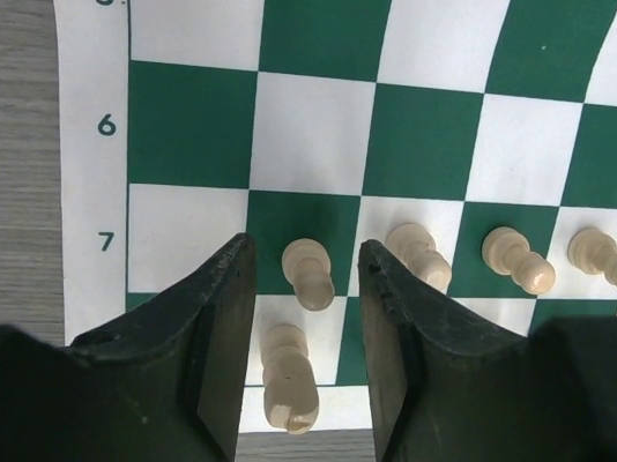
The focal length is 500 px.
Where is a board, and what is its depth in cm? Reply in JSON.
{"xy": [461, 69], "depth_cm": 15.8}
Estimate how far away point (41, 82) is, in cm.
14.2
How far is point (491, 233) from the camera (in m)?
0.176
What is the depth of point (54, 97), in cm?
14.4
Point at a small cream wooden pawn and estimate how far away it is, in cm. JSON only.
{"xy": [512, 260], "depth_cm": 16.5}
